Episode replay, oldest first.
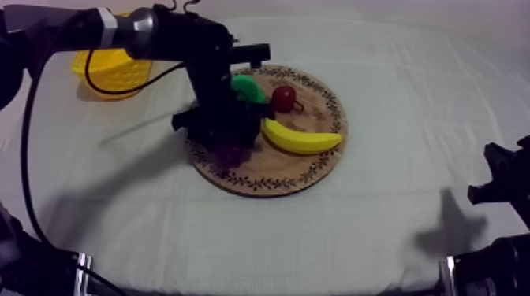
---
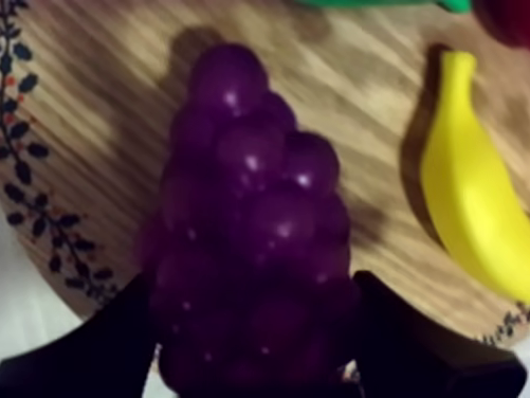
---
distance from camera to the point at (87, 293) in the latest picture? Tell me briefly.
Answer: It's roughly 14.9 centimeters from the lens.
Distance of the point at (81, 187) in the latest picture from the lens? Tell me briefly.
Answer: Roughly 13.4 centimeters.
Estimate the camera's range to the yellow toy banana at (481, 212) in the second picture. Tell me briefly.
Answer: It's about 12.7 centimeters away.
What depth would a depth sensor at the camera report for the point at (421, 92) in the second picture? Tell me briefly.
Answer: Roughly 14.1 centimeters.
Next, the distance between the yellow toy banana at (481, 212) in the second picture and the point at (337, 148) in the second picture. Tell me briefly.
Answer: Around 5.7 centimeters.
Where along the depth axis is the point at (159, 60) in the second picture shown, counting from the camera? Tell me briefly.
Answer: It's about 12.4 centimeters away.
